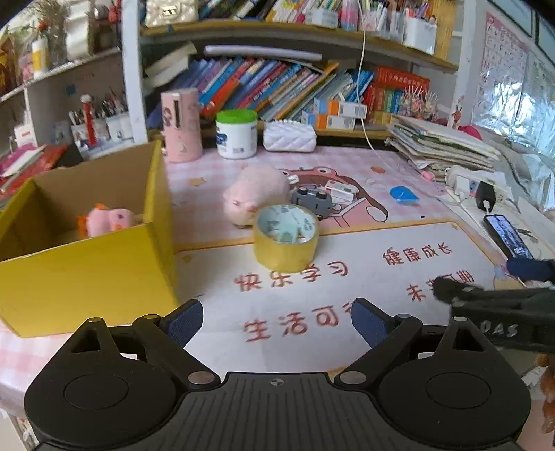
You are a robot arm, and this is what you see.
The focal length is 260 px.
[INFO] the spot at pixel [278, 18] distance from viewpoint (cm): 48.0
[INFO] the spot at pixel [287, 147] distance from lens (cm): 57.6
[INFO] the spot at pixel [103, 248]-to-spot at pixel [356, 234] depth gap (cm): 20.1
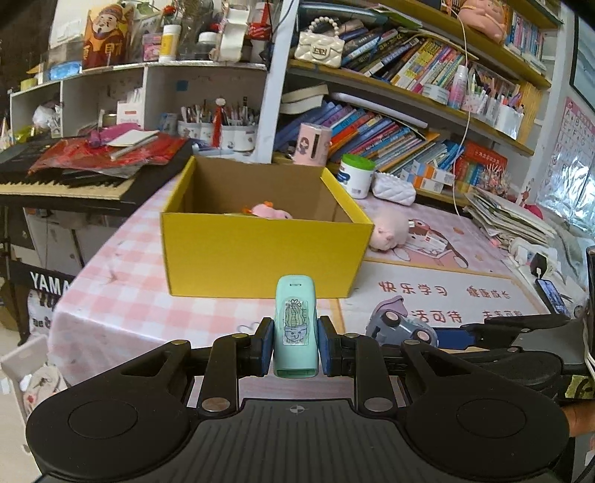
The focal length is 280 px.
[INFO] the spot at pixel [369, 148] distance from viewpoint (cm): 79.8
[INFO] the spot at pixel [186, 142] distance from lens (cm): 68.7
[INFO] the spot at pixel [132, 302]-to-spot at pixel [497, 298] depth gap (cm): 15.9
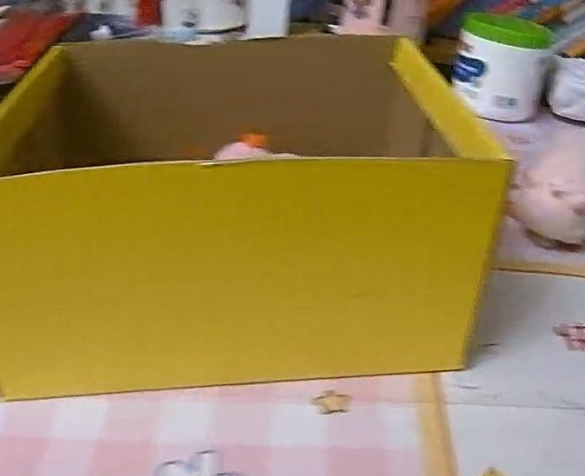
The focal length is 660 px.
[INFO] the spot at pixel [522, 58] distance from viewpoint (cm): 61.0
[INFO] the spot at pixel [181, 317] distance from lens (cm): 28.4
